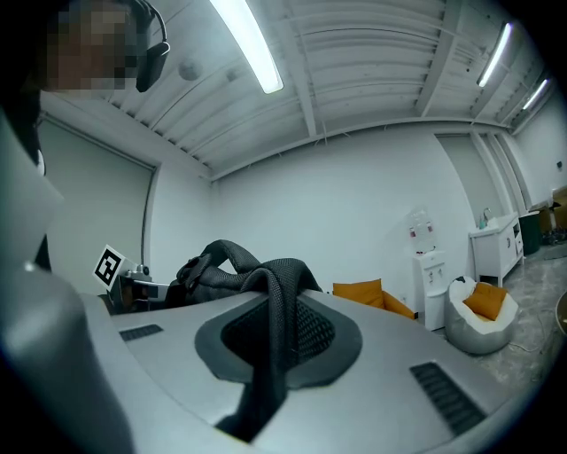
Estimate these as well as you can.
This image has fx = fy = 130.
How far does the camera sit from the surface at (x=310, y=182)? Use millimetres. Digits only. 1820
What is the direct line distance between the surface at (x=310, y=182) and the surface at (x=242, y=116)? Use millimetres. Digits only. 1285
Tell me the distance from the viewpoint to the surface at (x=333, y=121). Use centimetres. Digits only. 163.5
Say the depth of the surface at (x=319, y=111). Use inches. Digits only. 57.7
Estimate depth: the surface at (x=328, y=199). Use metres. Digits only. 1.694
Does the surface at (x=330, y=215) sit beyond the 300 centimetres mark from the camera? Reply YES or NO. NO
